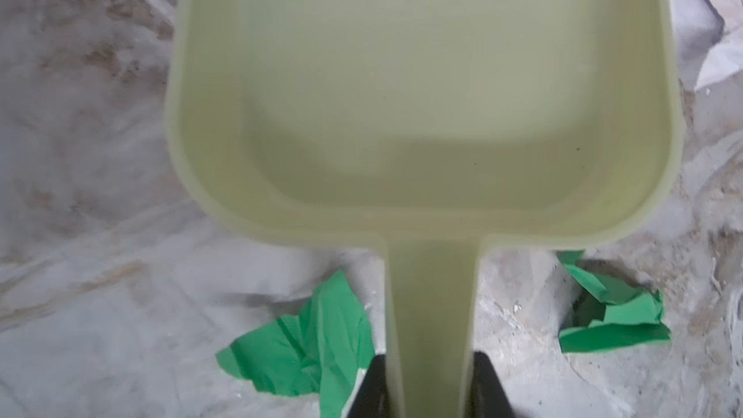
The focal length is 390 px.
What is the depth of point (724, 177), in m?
0.219
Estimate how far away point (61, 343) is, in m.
0.164
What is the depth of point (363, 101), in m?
0.116
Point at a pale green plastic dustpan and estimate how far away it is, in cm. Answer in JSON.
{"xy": [423, 84], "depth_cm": 11.8}
